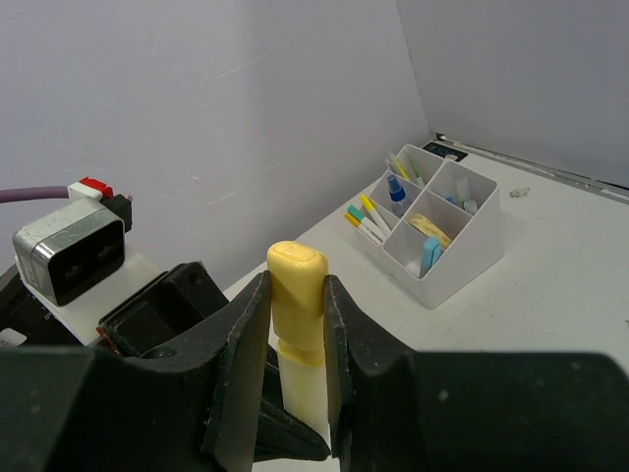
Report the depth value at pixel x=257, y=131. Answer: The camera is 70.8 cm from pixel x=257, y=131.
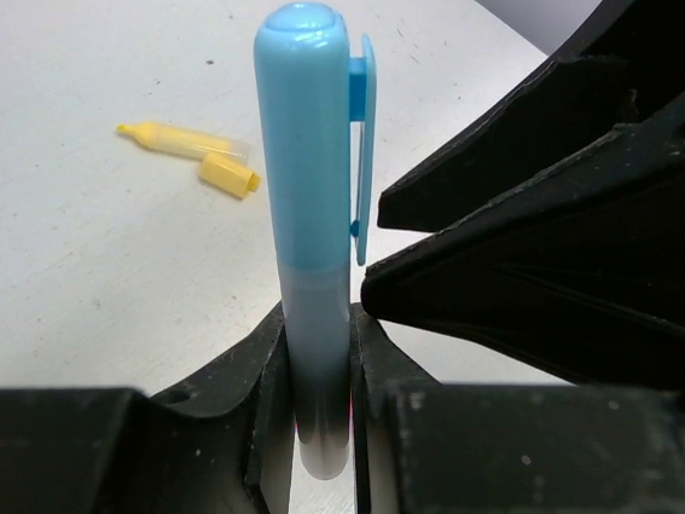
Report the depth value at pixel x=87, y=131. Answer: The camera is 37.0 cm from pixel x=87, y=131.
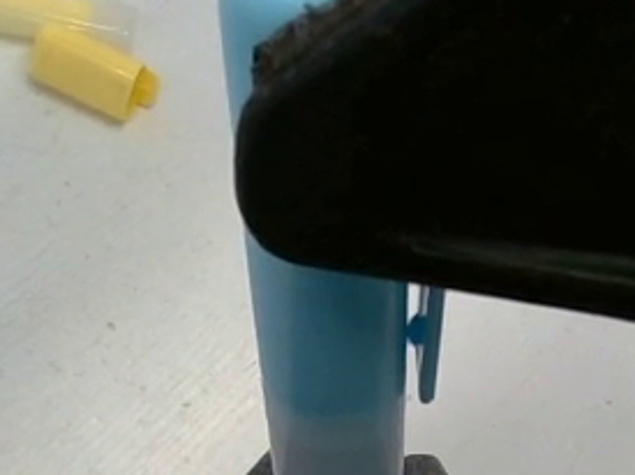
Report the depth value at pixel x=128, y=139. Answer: The camera is 36.3 cm from pixel x=128, y=139.
